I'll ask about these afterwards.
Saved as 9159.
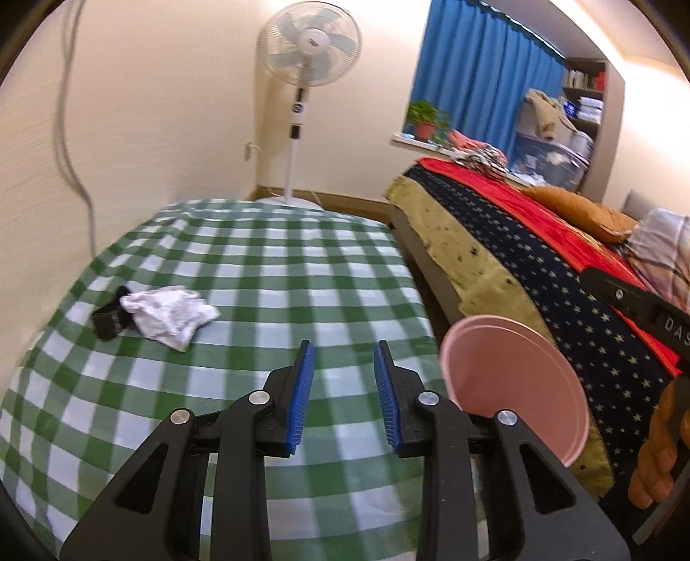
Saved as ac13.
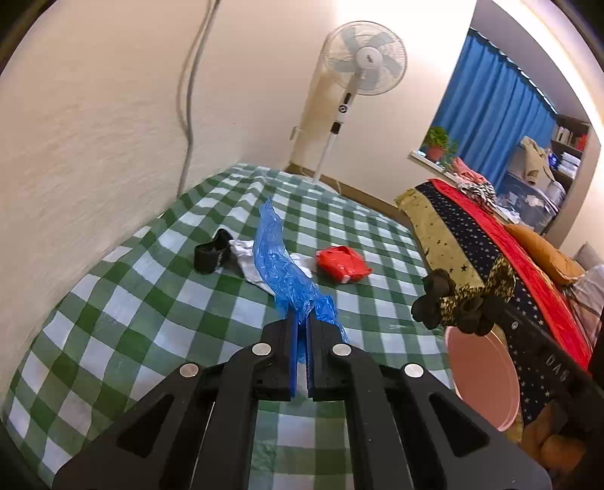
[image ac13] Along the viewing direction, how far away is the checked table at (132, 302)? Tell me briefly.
6.6 in, roughly.
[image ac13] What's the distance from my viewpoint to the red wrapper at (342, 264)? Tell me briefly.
About 12.2 in.
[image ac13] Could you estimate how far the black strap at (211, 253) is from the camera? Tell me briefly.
9.5 in from the camera.
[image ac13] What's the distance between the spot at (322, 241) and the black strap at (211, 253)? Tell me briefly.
About 8.1 in, straight-line.
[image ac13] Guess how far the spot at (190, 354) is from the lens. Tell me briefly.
Roughly 6.7 in.
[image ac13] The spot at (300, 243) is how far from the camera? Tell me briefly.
Depth: 14.5 in.
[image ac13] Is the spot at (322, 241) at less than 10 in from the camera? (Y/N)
N
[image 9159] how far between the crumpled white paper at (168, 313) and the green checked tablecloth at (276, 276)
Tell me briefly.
They're about 5.9 in apart.
